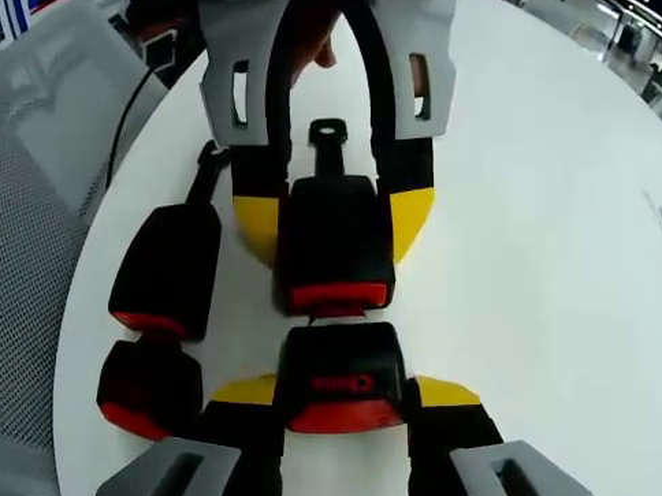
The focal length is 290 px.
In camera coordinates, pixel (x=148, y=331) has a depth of 12.2 cm.
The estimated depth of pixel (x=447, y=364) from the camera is 13.0 cm.
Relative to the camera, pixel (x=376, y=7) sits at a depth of 7.3 cm.
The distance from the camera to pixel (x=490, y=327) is 13.8 cm.
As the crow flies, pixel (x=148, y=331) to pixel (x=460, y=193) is 20.9 cm.
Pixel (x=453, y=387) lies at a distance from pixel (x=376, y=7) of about 13.6 cm.
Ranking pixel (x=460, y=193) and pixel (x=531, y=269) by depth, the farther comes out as pixel (x=460, y=193).
